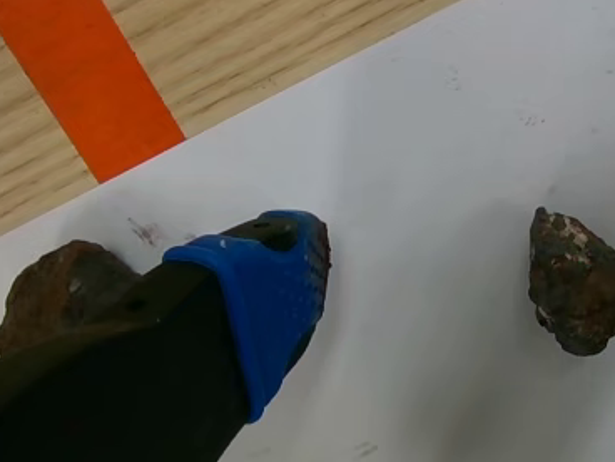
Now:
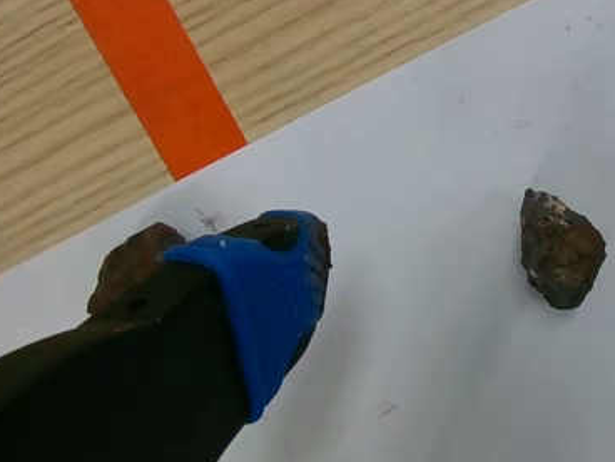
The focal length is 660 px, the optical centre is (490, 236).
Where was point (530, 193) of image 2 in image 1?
[542, 215]
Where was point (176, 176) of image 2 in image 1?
[99, 178]
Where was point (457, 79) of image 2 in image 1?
[451, 61]
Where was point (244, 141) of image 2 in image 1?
[182, 136]
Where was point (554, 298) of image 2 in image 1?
[568, 345]
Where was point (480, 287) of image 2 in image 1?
[478, 318]
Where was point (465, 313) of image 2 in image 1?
[459, 348]
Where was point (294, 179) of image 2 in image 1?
[247, 184]
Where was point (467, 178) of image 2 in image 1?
[463, 187]
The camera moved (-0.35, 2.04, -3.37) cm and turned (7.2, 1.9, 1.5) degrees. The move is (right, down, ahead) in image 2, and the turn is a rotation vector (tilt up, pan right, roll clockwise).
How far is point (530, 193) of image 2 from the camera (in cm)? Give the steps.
Match in image 1: (542, 215)
Lens distortion: small
With the camera's turn undone = (542, 215) rotated by (-7.2, -1.9, -1.5) degrees = (521, 297)
Shift in y = 297 − 193 = 104 px
Pixels from centre = 297 − 236 = 61 px
Depth = (focal length × move down − pixels from centre × move ahead) / shift = (660 × 2.04 − 61 × (-3.37)) / 104 = (1346.4 − (-205.57)) / 104 = 1551.97 / 104 = 14.9 cm
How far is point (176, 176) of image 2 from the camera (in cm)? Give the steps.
Match in image 1: (99, 178)
Lens distortion: small
With the camera's turn undone = (99, 178) rotated by (-7.2, -1.9, -1.5) degrees = (69, 271)
Shift in x = 69 − 176 = -107 px
Pixels from centre = 69 − 490 = -421 px
Depth = (focal length × move right − pixels from centre × move ahead) / shift = (660 × (-0.35) − (-421) × (-3.37)) / (-107) = (-231 − 1418.77) / (-107) = -1649.77 / (-107) = 15.4 cm
